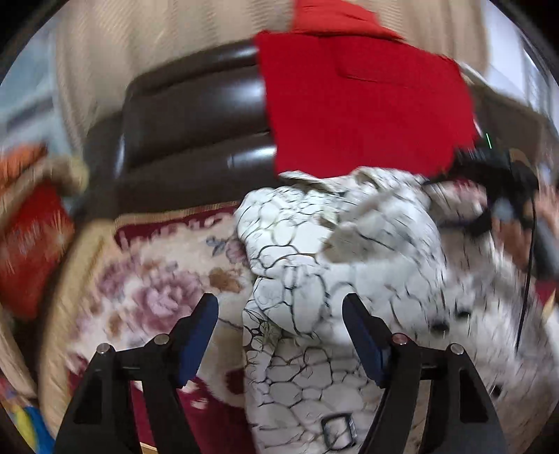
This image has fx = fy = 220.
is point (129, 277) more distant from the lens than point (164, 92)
No.
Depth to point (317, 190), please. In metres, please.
0.374 m.
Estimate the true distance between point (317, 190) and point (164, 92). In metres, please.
0.561 m.
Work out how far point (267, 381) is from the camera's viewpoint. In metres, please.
0.168 m.
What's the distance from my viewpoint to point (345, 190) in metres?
0.382 m.
